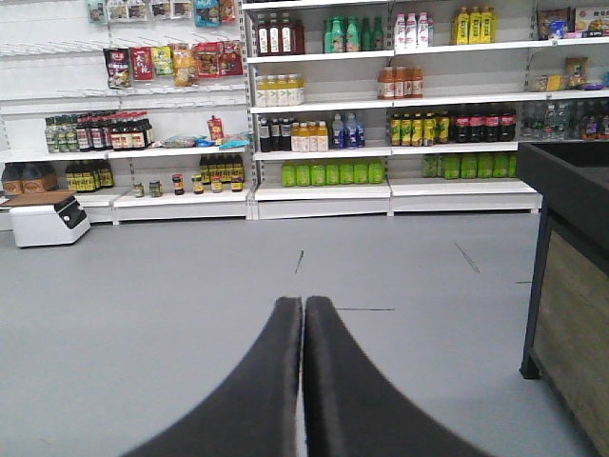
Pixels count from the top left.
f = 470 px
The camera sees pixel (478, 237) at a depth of 2.59 meters.
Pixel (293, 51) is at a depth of 2.83 meters.
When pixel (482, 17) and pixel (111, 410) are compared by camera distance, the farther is pixel (482, 17).
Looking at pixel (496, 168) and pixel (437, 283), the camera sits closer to pixel (437, 283).
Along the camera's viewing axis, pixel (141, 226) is 3.05 meters out.
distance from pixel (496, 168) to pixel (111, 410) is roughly 2.62 meters
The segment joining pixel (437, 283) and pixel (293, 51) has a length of 1.60 meters.
